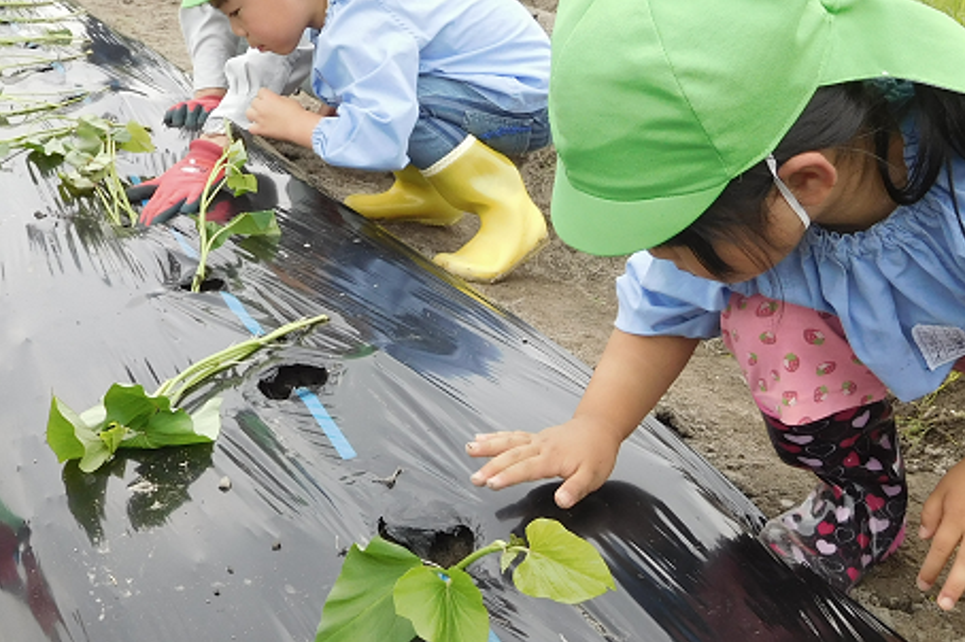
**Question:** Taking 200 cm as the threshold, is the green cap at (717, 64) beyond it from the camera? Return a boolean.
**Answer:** false

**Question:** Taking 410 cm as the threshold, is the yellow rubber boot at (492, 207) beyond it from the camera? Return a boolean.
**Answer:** false

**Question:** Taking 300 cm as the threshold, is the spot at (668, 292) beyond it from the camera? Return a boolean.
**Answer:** false

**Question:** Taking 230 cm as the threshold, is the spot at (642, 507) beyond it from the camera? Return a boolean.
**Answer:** false

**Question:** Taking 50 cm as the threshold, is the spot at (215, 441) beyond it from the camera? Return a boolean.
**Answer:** true

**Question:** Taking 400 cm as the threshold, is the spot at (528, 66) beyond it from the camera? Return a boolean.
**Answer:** false

